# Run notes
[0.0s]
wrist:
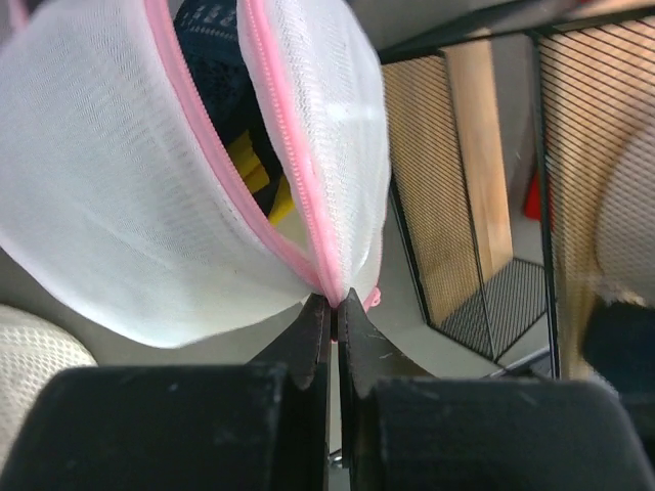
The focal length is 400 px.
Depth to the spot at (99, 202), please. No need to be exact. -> 142 millimeters
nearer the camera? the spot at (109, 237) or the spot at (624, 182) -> the spot at (109, 237)
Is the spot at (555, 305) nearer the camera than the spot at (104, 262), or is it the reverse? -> the spot at (104, 262)
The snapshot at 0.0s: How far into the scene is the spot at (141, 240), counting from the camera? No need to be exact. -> 147 millimeters
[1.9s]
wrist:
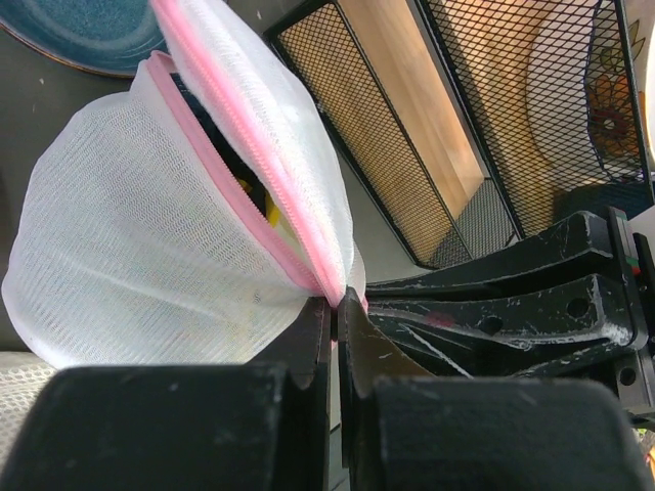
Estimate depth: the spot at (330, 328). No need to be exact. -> 106 millimeters
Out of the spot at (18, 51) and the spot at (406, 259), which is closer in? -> the spot at (18, 51)
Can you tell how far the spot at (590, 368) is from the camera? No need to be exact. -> 146 millimeters
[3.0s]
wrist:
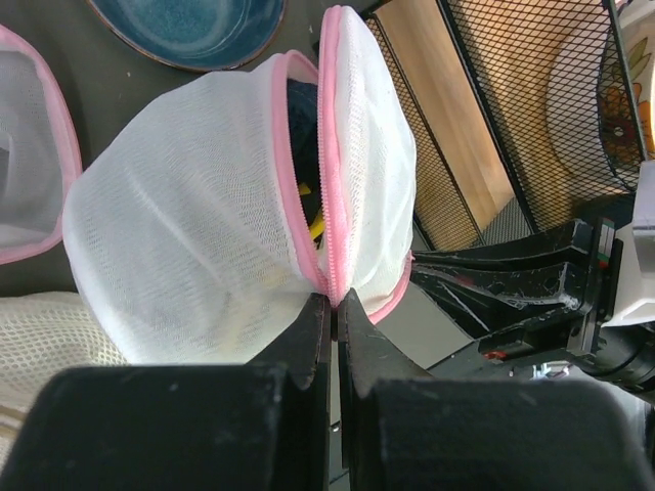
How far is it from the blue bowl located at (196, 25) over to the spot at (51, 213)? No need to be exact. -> 181 millimeters
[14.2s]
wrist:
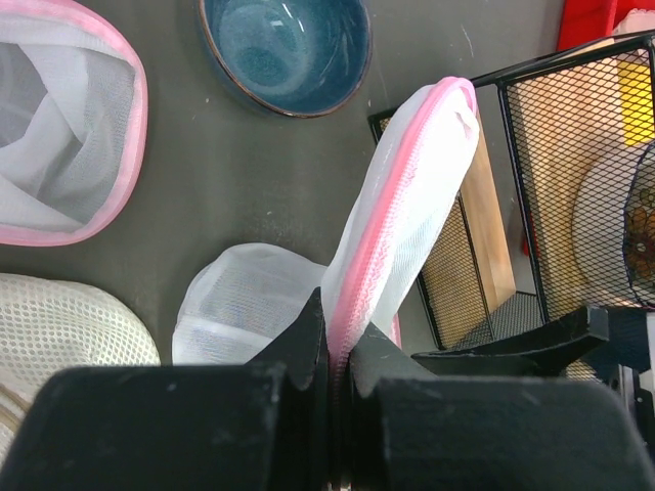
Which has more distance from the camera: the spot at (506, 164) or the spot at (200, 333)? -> the spot at (506, 164)
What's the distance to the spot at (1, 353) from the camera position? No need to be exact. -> 245 millimeters
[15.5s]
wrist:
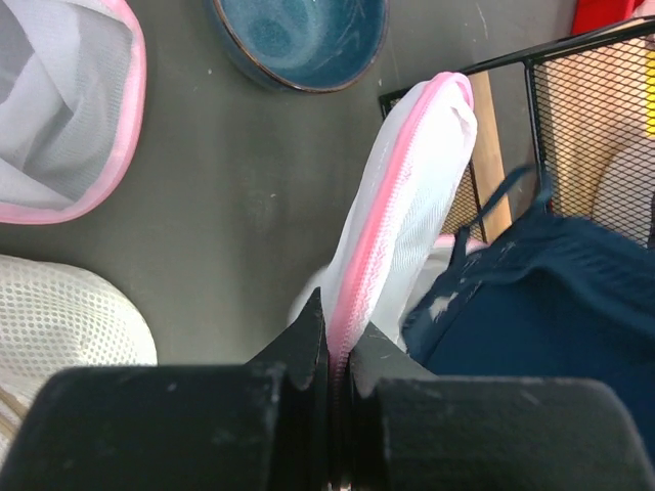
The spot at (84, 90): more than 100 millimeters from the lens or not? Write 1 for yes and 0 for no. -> 1
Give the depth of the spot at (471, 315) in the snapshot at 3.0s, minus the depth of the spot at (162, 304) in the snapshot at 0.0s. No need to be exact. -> 111 millimeters
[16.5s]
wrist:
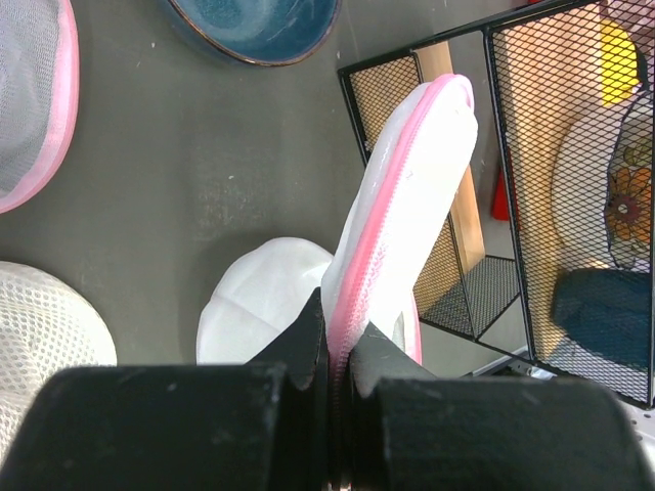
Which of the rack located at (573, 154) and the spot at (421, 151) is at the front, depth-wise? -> the spot at (421, 151)
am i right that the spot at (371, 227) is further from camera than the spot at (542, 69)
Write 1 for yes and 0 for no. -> 0
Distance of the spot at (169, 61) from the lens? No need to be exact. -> 286 millimeters
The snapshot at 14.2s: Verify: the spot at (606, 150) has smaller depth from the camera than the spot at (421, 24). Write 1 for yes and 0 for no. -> 1
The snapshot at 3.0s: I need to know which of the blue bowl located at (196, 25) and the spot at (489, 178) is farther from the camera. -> the spot at (489, 178)
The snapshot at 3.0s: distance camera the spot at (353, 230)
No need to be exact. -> 129 millimeters
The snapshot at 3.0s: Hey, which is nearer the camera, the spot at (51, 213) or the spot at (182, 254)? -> the spot at (182, 254)
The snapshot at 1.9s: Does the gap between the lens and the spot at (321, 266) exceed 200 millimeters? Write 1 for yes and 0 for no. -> 0
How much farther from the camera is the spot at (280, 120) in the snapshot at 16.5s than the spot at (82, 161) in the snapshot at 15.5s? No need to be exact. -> 101 millimeters
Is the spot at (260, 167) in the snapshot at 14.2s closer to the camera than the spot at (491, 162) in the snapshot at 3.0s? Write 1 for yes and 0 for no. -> 1
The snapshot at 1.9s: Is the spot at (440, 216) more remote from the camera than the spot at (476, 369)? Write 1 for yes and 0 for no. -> 1
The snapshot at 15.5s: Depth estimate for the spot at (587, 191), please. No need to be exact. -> 309 millimeters
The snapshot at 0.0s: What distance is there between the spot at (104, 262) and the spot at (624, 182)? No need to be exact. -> 302 millimeters
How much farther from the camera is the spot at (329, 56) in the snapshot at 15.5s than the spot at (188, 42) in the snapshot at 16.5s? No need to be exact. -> 64 millimeters
